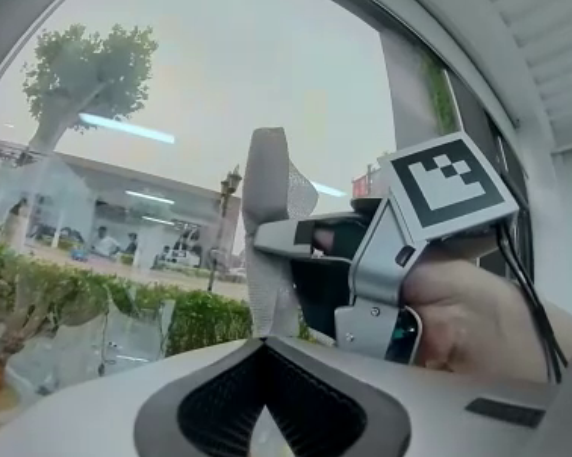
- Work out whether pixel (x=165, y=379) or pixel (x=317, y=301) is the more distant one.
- It would be pixel (x=317, y=301).
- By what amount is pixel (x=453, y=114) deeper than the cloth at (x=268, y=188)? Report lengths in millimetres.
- Estimated 807mm.
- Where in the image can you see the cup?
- No cup in view, so I can't say.
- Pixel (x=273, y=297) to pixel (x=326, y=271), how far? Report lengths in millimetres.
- Somewhere around 47mm.
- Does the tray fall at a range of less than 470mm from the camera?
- I can't find the tray in this picture.
